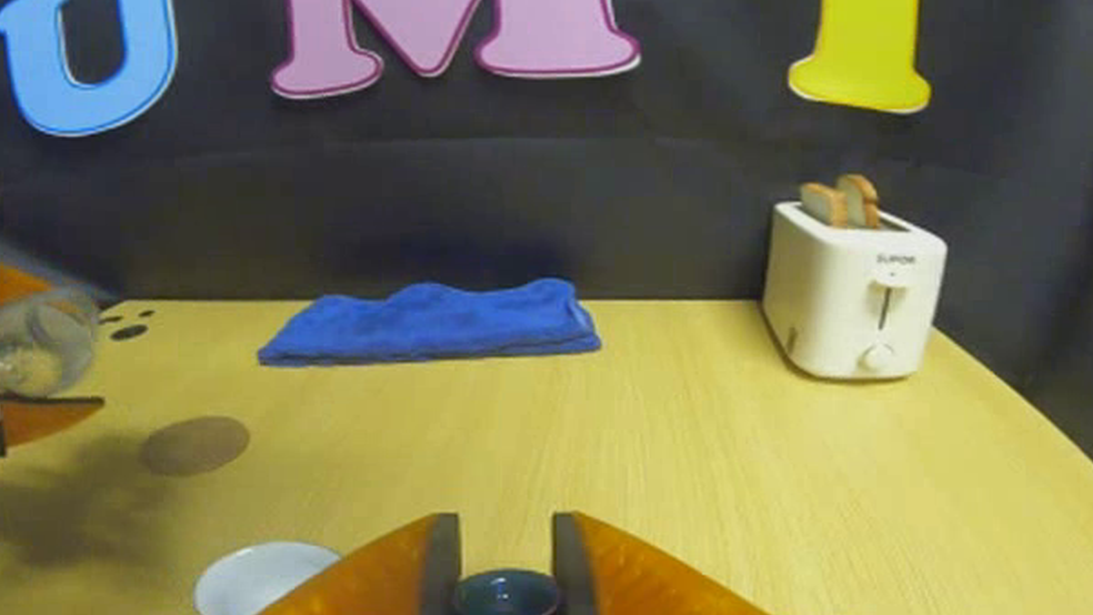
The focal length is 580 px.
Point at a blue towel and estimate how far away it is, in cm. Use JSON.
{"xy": [430, 322], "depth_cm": 62.6}
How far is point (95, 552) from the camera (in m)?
0.312
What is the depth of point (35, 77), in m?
0.522
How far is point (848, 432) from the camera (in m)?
0.408
